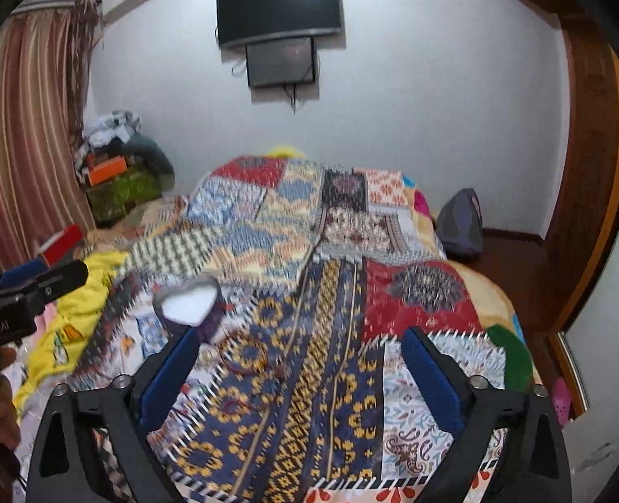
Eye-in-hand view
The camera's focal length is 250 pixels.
Between the spot at <154, 151> and the spot at <346, 46>, the one that lies farther from the camera is the spot at <154, 151>.
The range offset of the spot at <283, 58> beyond the spot at <151, 383> is 105.8 cm.
Between the spot at <222, 255> and the spot at <435, 143>, the one that lies farther from the camera is the spot at <435, 143>.
Measured point to point, the spot at <151, 383> and the spot at <346, 46> are 163.3 cm apart.
The distance of the spot at <435, 143> from the spot at <222, 255> is about 148.3 cm.
